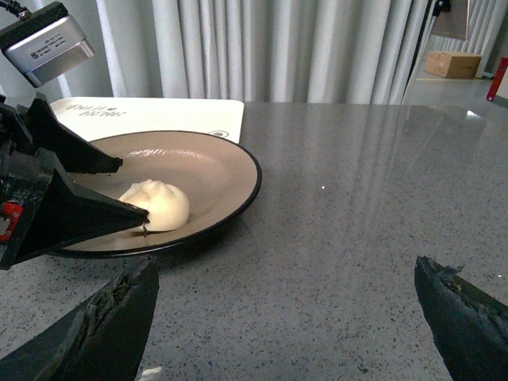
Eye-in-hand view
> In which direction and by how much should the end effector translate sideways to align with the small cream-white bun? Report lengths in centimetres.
left by 7.0 cm
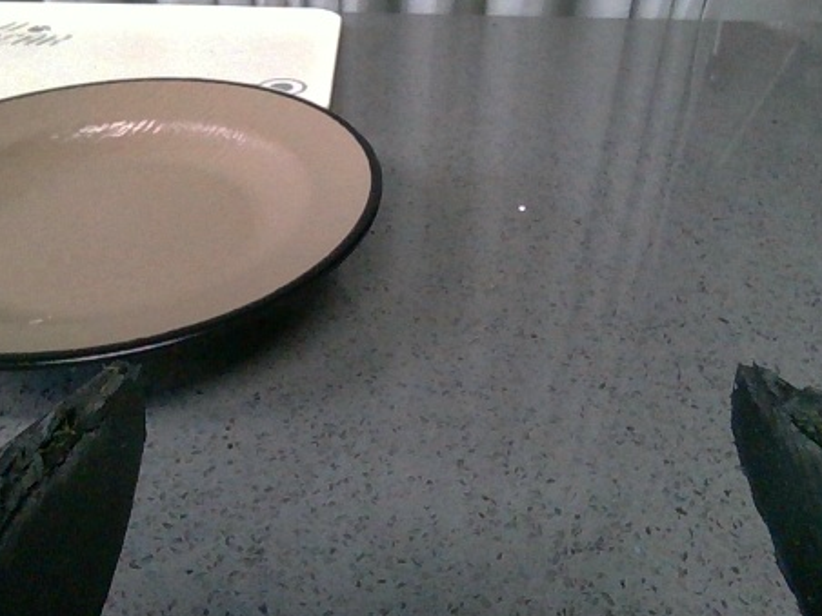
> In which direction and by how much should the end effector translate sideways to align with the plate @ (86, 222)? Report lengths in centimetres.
left by 13.5 cm
